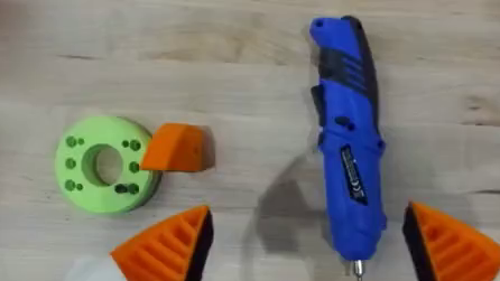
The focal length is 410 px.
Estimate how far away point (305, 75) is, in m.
0.37
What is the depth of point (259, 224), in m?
0.38
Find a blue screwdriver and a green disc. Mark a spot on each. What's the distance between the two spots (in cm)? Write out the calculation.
Blue screwdriver: at (344, 94), depth ≈ 33.3 cm
Green disc: at (102, 132), depth ≈ 36.0 cm
Offset in the image plane ≈ 21.1 cm
Depth offset = 36.0 − 33.3 = 2.7 cm
Distance = √(offset in the image plane² + depth offset²) = √(21.1² + 2.7²) = 21.3 cm
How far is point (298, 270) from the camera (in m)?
0.38
